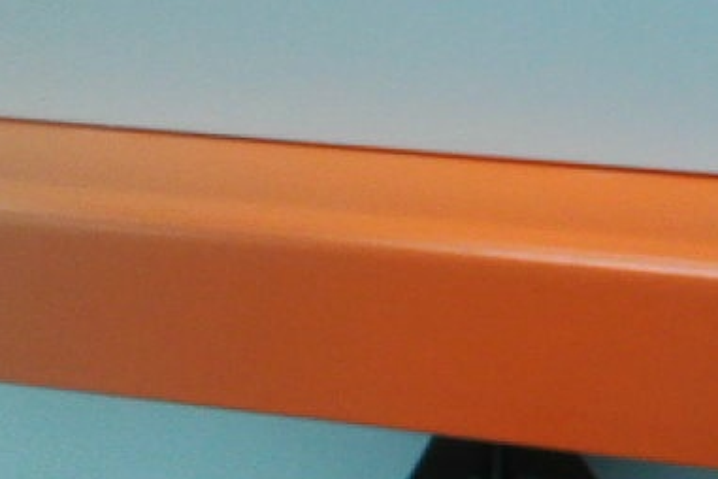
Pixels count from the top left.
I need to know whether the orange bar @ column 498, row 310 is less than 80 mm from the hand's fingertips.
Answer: yes
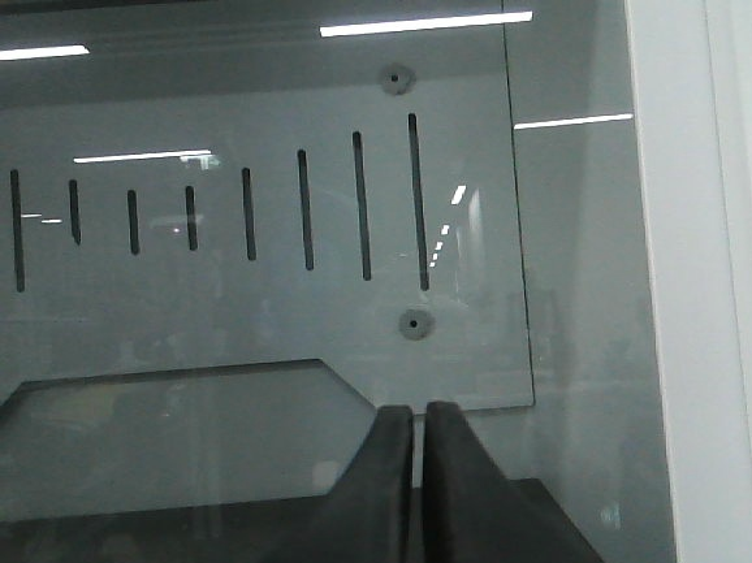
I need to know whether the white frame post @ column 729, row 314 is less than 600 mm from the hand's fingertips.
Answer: yes
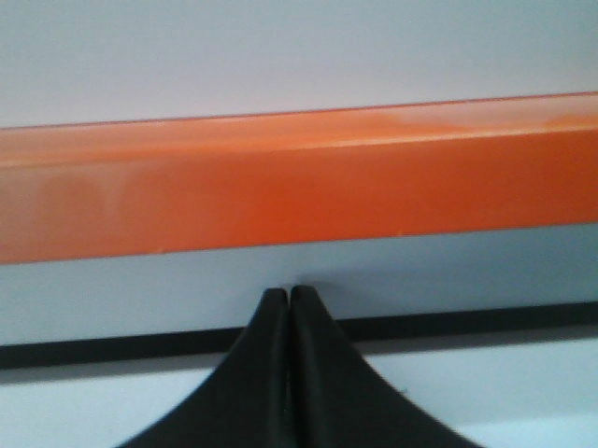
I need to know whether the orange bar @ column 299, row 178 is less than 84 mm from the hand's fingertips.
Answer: yes
